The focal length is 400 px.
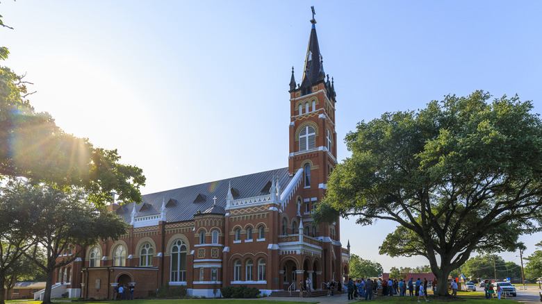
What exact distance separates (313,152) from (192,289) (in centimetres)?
1810

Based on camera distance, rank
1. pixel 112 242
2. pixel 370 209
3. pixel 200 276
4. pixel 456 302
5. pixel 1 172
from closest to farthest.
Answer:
pixel 1 172 → pixel 456 302 → pixel 370 209 → pixel 200 276 → pixel 112 242

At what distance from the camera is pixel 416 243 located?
36.5 meters

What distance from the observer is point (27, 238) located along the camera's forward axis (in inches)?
1356

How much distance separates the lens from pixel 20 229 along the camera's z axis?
1244 inches

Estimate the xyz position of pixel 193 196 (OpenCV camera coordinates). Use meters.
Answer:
(-9.11, 5.27, 46.78)

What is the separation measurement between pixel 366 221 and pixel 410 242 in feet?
22.6

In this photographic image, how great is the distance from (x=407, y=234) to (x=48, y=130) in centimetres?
3099

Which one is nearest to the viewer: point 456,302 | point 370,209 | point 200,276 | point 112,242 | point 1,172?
point 1,172

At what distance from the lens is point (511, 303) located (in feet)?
84.2

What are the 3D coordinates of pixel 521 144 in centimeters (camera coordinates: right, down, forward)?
(1352, -43, 2147)

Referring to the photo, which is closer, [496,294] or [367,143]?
[367,143]

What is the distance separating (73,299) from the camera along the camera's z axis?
132ft

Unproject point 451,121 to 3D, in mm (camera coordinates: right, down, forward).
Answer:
(11949, -2003, 26359)

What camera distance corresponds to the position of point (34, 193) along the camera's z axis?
103 ft

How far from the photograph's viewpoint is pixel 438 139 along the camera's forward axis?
24703 mm

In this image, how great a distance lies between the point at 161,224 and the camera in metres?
42.3

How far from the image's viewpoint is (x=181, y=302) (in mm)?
29156

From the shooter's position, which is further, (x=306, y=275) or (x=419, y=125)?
(x=306, y=275)

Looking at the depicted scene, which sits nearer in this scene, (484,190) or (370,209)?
(484,190)

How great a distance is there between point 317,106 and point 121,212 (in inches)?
1118

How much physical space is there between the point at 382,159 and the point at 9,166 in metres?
21.8

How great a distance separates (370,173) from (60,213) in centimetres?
2534
